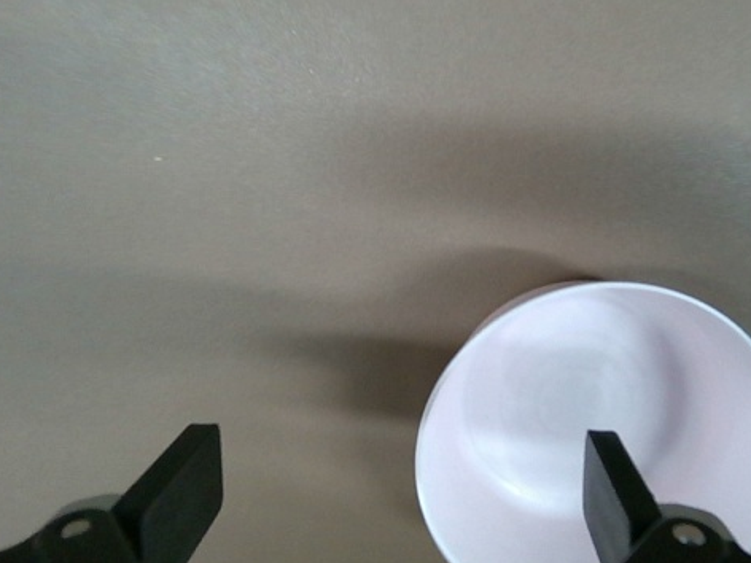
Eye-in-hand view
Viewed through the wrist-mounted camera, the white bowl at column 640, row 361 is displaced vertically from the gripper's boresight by 0.4 inches up.
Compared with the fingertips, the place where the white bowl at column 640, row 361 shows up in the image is higher.
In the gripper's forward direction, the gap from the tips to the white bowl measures 2.3 inches.
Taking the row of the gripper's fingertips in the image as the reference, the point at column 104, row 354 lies above it.
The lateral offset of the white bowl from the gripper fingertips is 3.2 inches right.
